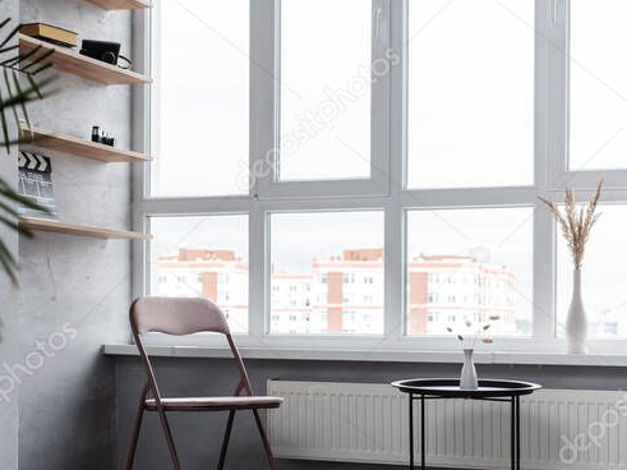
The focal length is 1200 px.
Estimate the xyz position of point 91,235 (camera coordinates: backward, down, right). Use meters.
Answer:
(-5.19, 0.00, -0.97)

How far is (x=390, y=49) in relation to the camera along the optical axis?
5.22 metres

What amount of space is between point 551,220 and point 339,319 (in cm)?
101

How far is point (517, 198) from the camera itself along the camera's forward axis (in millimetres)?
5019

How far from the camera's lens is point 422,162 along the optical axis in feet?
17.1

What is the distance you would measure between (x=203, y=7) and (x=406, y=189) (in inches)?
52.2

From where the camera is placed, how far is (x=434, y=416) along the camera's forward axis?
4834 millimetres

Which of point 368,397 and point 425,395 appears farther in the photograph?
point 368,397

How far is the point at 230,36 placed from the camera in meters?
5.54

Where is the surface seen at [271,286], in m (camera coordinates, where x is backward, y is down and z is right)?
(-5.43, 0.23, -0.19)

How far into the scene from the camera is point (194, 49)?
5.61m

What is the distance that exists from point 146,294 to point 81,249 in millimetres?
514

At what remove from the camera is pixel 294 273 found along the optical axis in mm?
5397

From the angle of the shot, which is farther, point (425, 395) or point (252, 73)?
point (252, 73)

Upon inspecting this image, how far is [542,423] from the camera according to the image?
4.68m

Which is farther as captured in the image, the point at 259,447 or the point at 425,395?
the point at 259,447

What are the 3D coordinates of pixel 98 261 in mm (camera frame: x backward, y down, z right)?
(-5374, 119, -968)

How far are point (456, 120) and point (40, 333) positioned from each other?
1.97m

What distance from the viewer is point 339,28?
5341 mm

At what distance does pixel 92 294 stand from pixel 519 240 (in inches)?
73.9

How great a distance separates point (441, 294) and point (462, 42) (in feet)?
3.54
